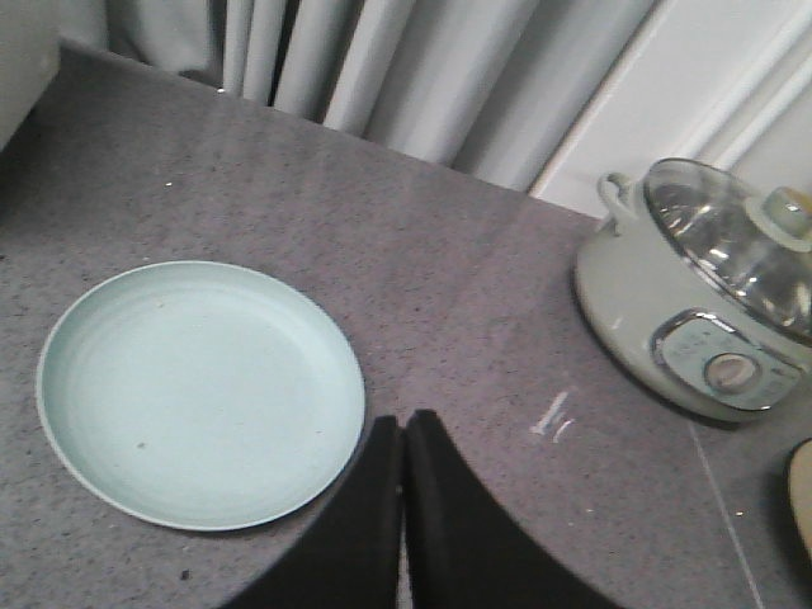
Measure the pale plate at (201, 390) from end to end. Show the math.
Actual size ≈ 19.6 cm
Opposite edges: (37, 395), (363, 395)
Apparent size = 363 − 37 = 326 px
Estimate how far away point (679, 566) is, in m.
0.484
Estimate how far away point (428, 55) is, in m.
0.673
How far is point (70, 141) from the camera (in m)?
0.518
